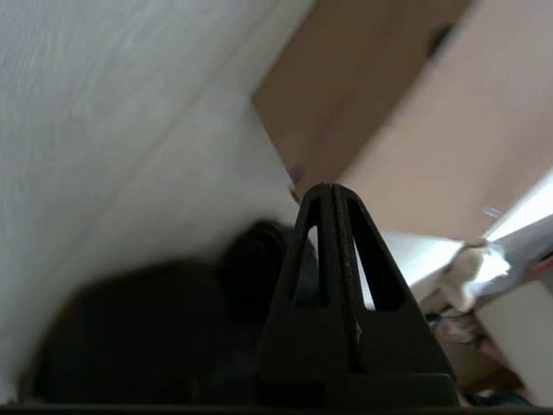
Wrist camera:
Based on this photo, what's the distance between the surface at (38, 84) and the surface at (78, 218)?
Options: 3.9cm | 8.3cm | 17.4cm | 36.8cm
17.4cm
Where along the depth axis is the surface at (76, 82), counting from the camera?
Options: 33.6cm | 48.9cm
33.6cm
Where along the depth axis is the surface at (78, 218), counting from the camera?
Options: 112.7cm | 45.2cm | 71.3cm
45.2cm
